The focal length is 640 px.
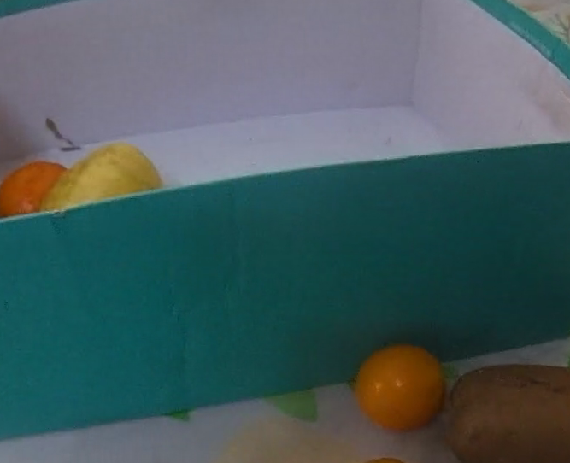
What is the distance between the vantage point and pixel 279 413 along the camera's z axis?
0.24 metres

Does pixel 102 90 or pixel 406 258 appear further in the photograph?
pixel 102 90

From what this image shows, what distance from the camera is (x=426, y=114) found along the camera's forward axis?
1.330ft

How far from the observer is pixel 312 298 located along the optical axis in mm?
214

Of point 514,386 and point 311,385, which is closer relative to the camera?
point 514,386

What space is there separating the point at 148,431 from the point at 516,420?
5.46 inches

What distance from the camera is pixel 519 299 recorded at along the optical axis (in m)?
0.24

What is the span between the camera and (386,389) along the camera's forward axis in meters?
0.23

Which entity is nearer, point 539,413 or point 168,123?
point 539,413

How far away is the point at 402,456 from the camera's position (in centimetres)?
22.9

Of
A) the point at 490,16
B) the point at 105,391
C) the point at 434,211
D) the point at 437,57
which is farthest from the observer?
the point at 437,57

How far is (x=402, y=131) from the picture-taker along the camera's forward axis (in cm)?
39.6

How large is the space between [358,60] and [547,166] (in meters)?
0.21

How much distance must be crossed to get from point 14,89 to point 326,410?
0.25 metres

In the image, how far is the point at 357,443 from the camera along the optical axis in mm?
233

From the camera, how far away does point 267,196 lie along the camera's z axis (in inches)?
7.08

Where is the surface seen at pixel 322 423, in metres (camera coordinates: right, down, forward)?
(0.015, 0.074, 0.240)

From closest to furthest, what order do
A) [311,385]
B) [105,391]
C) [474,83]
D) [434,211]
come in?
1. [434,211]
2. [105,391]
3. [311,385]
4. [474,83]

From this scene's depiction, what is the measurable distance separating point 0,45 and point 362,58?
0.21 m

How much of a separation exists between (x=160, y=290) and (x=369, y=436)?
0.10 metres

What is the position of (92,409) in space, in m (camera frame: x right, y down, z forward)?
(-0.072, 0.067, 0.227)

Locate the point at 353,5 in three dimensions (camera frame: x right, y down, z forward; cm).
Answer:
(4.3, -13.7, 36.7)

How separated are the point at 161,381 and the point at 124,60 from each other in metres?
0.21
